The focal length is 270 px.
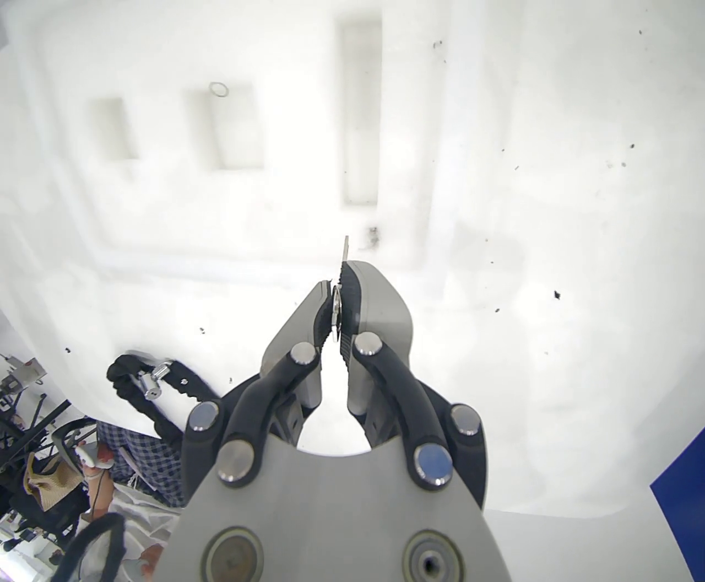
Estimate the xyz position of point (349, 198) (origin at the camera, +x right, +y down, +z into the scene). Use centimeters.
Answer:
(0.4, -5.2, 16.5)

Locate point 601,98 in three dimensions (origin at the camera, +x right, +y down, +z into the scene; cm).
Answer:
(14.9, -10.5, 13.3)

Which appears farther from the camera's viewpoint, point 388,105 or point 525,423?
point 525,423

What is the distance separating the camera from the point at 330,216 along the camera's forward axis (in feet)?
0.57

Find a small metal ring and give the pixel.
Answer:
(218, 88)

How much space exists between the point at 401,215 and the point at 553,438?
30.3 centimetres

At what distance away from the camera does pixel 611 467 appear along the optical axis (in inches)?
10.49

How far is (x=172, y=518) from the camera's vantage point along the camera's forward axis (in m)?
0.71

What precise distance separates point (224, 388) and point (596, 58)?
465 millimetres

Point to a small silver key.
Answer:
(345, 252)

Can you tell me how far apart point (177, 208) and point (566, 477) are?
1.659 feet

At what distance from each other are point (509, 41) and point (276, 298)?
25.0 cm

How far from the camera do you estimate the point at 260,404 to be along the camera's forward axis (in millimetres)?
69

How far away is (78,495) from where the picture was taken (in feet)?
4.85

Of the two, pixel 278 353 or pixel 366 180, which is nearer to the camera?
pixel 278 353

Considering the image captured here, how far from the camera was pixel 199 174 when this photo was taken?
180 millimetres

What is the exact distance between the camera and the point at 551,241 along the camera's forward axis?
17.6 cm

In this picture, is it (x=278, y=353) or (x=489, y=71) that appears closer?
(x=278, y=353)

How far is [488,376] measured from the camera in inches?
9.59
